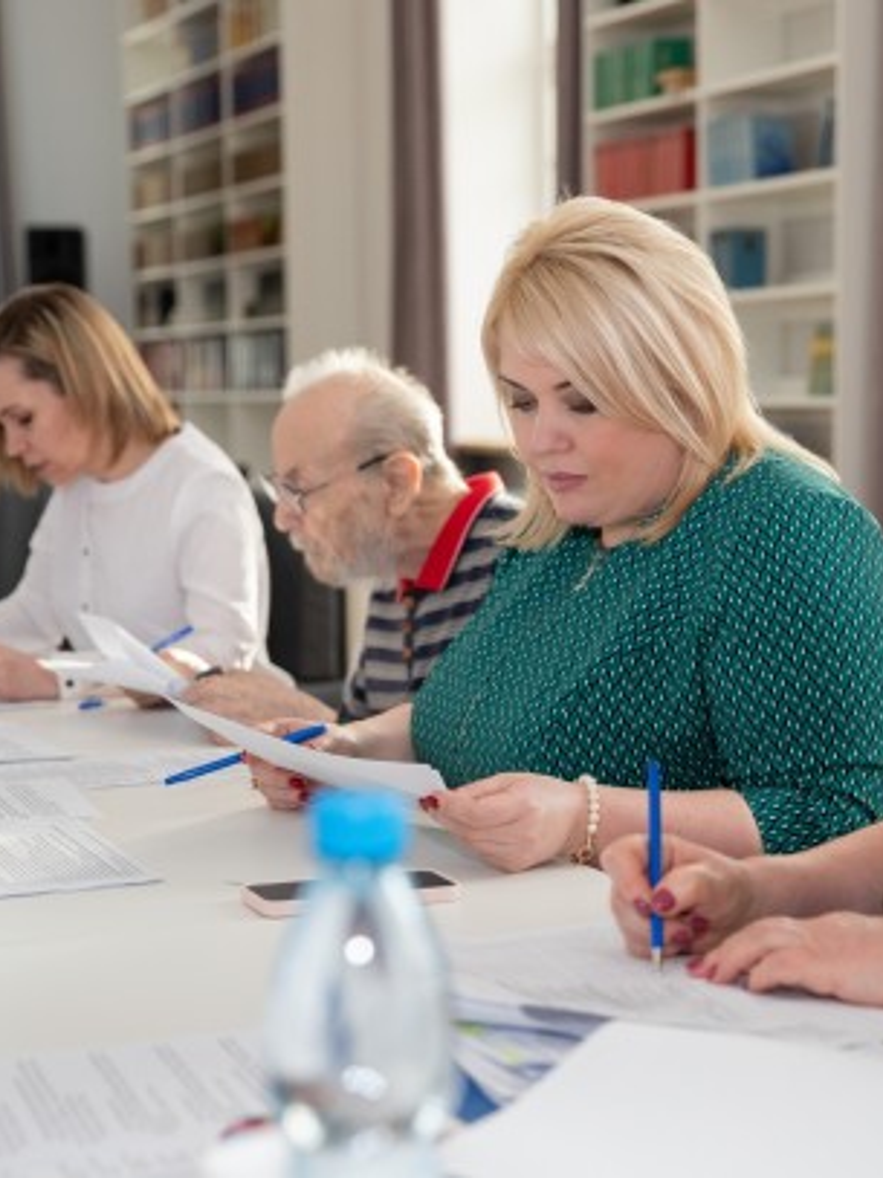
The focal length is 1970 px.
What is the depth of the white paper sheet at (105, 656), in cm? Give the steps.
Edges: (77, 616), (185, 686)
Real size ≈ 16.0 cm
Size in the image = √((185 − 77)² + (686 − 616)²) = 129 px
Distance from the camera = focal length × real size ÷ size in the image = 1970 × 16.0 ÷ 129 = 244.3 cm
